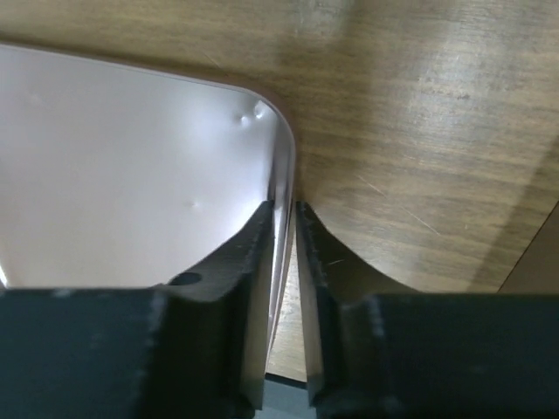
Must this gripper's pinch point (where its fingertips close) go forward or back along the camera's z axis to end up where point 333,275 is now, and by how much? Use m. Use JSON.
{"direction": "back", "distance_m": 0.068}

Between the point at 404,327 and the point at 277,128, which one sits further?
the point at 277,128

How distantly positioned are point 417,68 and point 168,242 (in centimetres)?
13.4

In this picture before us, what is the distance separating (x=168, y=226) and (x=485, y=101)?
0.144 m

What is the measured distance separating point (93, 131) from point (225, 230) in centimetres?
7.3

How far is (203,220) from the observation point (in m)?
0.159

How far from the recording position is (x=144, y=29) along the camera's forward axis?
0.131m

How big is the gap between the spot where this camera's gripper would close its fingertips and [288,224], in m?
0.012

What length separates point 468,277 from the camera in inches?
5.95

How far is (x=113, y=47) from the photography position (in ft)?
0.447

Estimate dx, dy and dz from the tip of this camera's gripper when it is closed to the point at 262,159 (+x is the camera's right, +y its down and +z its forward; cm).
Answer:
(-0.7, -3.8, -1.0)

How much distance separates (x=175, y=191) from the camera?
155 millimetres

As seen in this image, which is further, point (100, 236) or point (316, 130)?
point (100, 236)

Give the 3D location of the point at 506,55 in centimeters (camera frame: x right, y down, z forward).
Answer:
(7.6, -5.3, 11.5)

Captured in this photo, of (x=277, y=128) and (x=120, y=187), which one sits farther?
(x=120, y=187)

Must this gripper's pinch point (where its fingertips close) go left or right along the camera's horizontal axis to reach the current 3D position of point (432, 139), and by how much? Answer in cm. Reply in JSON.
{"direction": "right", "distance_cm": 5.8}

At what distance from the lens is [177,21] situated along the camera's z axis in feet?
0.420

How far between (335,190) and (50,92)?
131 millimetres

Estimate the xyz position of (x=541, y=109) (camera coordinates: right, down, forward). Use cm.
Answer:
(9.1, -3.6, 12.0)

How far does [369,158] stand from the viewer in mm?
137

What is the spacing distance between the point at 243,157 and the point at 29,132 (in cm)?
10.5

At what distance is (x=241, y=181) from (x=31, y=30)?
10.6cm

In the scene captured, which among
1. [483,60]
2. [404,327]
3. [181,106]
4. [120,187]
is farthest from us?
[120,187]

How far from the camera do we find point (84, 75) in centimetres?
14.0

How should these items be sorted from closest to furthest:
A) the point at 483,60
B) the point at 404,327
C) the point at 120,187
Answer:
the point at 404,327, the point at 483,60, the point at 120,187

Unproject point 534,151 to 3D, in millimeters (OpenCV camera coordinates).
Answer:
(93, -22, 126)

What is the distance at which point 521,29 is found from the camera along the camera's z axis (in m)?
0.111
